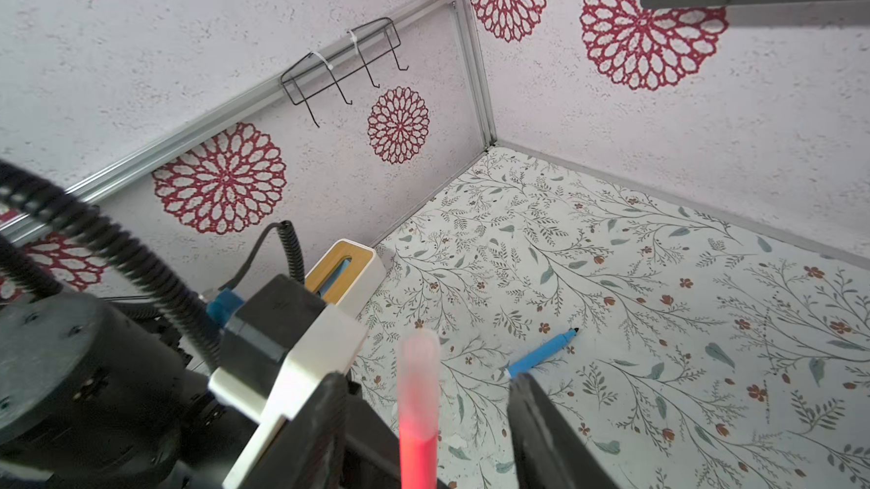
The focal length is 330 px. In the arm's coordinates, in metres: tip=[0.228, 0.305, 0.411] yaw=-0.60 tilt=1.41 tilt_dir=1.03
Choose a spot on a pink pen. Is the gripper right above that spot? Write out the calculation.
Pink pen: at (424, 378)
Going straight down, the gripper lands: below the image
Error right in the image ≈ -0.005 m
Error up in the image ≈ 0.010 m
Image right, in the arm's axes = (cos(yaw), sin(yaw)) = (cos(-0.60), sin(-0.60)) = (0.825, -0.565)
Image up, in the arm's axes = (-sin(yaw), cos(yaw)) = (0.565, 0.825)
Move = error right * image right + error up * image up = -0.005 * (0.825, -0.565) + 0.010 * (0.565, 0.825) = (0.002, 0.011) m
Goal = tip + move = (0.228, 0.305) + (0.002, 0.011) = (0.230, 0.316) m
Distance to move = sqrt(0.002^2 + 0.011^2) = 0.011 m
Lined up (within 0.02 m)? 0.011 < 0.02, so yes
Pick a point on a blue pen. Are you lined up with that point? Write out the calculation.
Blue pen: at (554, 345)
Going straight down, the gripper lands: below the image
Error right in the image ≈ 0.063 m
Error up in the image ≈ 0.214 m
Image right, in the arm's axes = (cos(yaw), sin(yaw)) = (cos(-0.60), sin(-0.60)) = (0.825, -0.565)
Image up, in the arm's axes = (-sin(yaw), cos(yaw)) = (0.565, 0.825)
Move = error right * image right + error up * image up = 0.063 * (0.825, -0.565) + 0.214 * (0.565, 0.825) = (0.173, 0.141) m
Goal = tip + move = (0.228, 0.305) + (0.173, 0.141) = (0.401, 0.446) m
Distance to move = sqrt(0.173^2 + 0.141^2) = 0.223 m
Lined up (within 0.02 m)? 0.223 >= 0.02, so no
